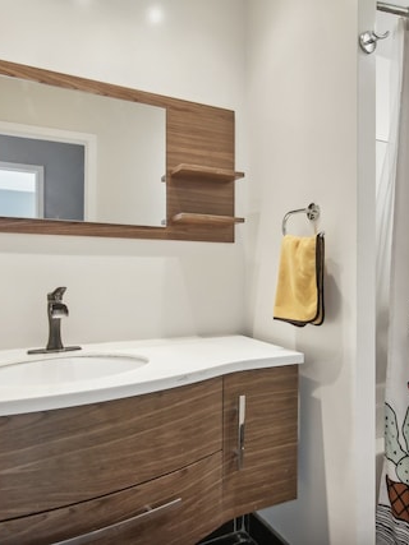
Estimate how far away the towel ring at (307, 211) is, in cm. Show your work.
Opposite edges: (281, 221), (320, 215)
Actual size ≈ 14.4 cm
Apparent size = √((320 - 281)² + (221 - 215)²) = 39 px
Focal length ≈ 400 px
Distance = focal length × actual size / apparent size = 400 × 14.4 / 39 = 147.7 cm
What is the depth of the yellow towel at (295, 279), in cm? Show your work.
Opposite edges: (298, 235), (297, 326)
Actual size ≈ 31.9 cm
Apparent size = √((298 - 297)² + (326 - 235)²) = 91 px
Distance = focal length × actual size / apparent size = 400 × 31.9 / 91 = 140.2 cm
